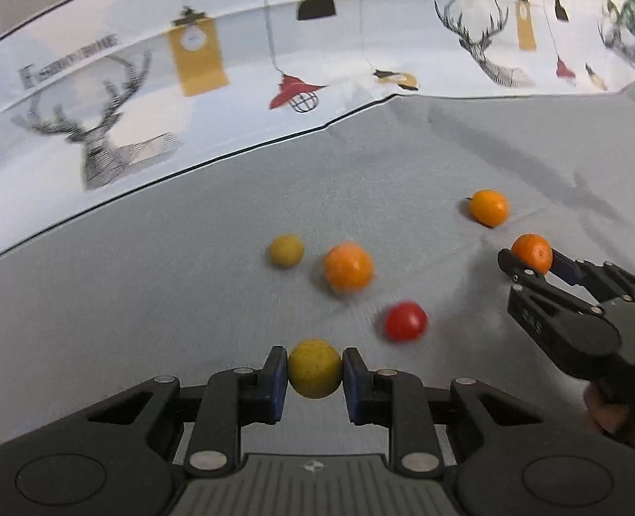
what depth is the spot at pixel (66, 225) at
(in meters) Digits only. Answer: 0.301
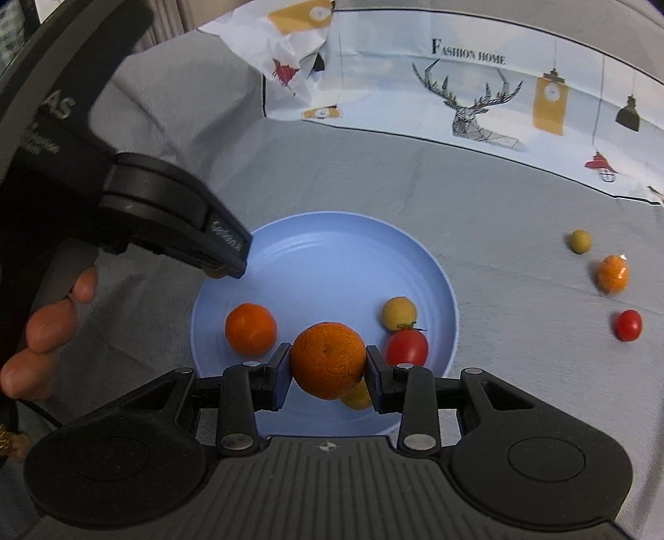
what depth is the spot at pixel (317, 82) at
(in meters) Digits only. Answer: 0.501
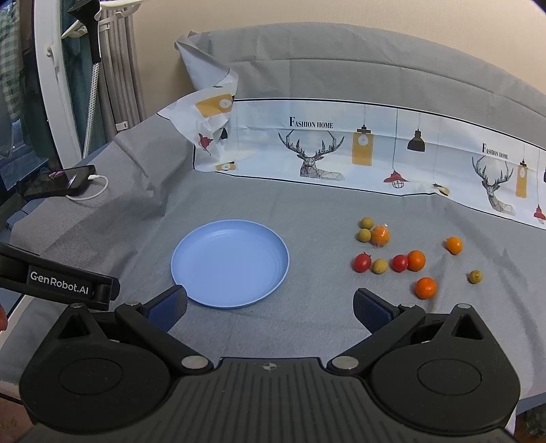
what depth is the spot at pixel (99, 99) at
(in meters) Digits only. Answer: 0.710
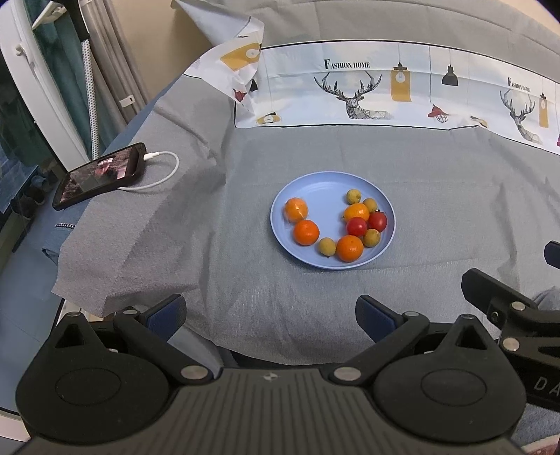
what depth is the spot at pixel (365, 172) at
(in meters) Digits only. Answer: 0.475
